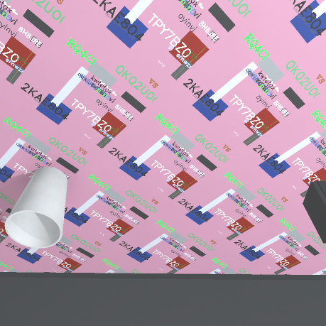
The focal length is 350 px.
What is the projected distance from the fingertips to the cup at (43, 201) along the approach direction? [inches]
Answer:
10.8 in
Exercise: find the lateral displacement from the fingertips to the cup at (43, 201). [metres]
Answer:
0.142 m left
